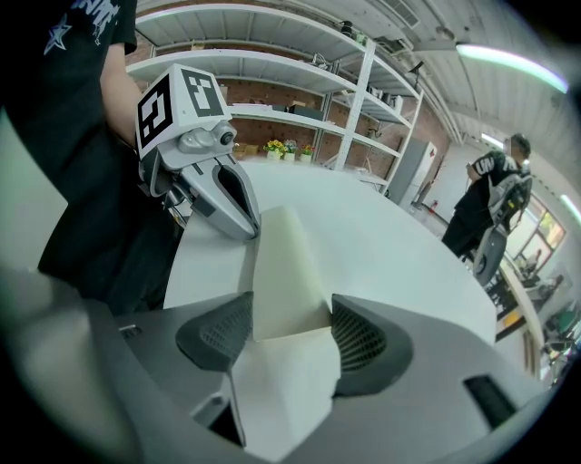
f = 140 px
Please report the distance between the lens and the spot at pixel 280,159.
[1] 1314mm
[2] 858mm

1

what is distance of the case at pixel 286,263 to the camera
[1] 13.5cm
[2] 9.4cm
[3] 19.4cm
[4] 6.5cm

1

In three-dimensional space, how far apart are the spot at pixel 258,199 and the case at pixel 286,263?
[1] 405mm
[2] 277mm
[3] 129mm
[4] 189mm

4

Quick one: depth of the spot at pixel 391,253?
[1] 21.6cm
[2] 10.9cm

1

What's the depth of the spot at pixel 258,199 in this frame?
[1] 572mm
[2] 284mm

2

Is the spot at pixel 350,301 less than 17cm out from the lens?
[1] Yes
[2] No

1

